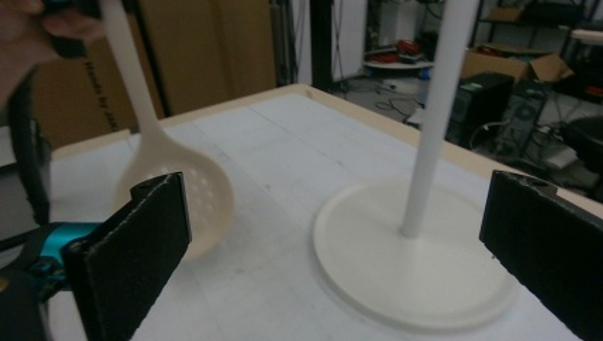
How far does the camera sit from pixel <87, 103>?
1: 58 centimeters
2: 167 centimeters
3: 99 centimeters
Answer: 2
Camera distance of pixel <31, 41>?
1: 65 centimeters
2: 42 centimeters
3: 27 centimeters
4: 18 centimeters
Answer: 3
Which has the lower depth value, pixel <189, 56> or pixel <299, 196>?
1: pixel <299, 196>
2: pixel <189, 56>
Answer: 1
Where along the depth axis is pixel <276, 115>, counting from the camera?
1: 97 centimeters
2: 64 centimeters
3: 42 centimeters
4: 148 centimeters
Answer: 2
